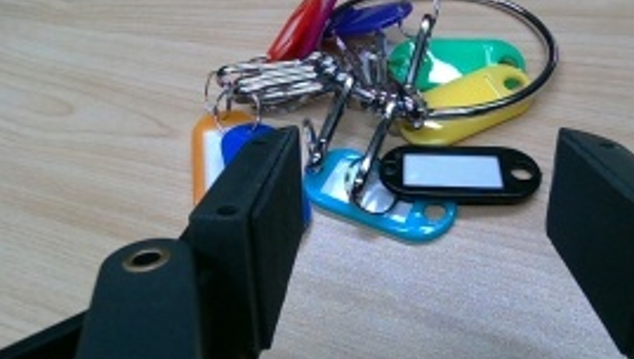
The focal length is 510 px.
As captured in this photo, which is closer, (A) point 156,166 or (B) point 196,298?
(B) point 196,298

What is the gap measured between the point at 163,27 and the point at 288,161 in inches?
6.56

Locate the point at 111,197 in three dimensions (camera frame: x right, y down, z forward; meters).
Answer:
(-0.065, 0.005, 0.177)

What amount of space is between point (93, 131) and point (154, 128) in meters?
0.024

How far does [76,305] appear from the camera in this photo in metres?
0.153

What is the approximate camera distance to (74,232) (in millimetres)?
171

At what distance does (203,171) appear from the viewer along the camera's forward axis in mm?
167

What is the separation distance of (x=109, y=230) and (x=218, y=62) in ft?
0.260

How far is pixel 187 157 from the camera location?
18.1 cm

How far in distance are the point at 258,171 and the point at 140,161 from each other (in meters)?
0.111

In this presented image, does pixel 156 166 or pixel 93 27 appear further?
pixel 93 27

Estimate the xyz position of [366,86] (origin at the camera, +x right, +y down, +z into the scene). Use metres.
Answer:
(0.016, -0.030, 0.162)

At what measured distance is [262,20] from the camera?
224mm

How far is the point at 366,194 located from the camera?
15.0 centimetres

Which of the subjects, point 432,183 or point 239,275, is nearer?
point 239,275

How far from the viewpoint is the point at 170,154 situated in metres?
0.184

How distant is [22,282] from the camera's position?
16.3cm
